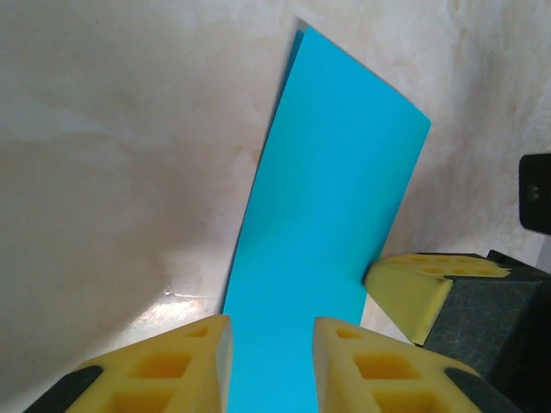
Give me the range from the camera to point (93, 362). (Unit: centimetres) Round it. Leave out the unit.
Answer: 7
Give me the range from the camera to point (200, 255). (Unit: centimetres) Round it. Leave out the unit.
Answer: 11
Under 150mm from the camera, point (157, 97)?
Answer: Yep
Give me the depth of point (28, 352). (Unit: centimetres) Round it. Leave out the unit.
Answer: 8
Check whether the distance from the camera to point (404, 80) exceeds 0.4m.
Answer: Nope
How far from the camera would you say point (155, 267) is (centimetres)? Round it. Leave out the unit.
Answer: 10
